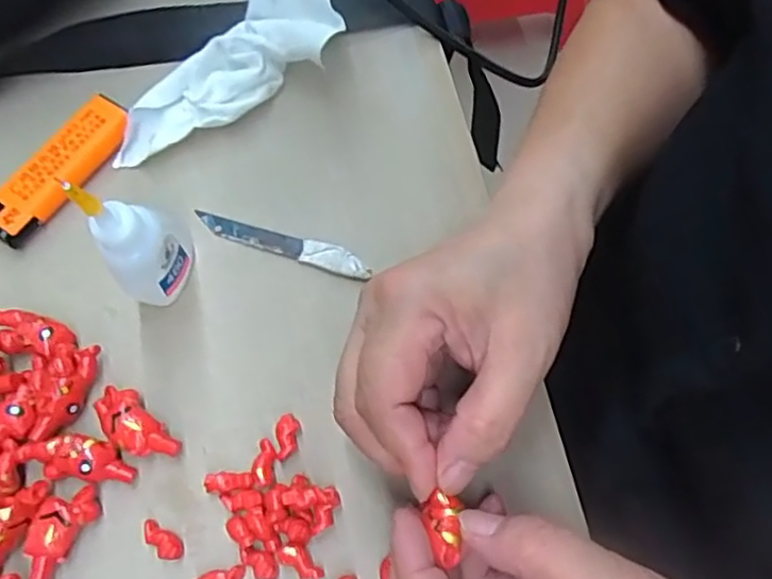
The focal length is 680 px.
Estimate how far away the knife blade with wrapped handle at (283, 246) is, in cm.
30.0
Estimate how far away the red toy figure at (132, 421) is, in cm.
27.2
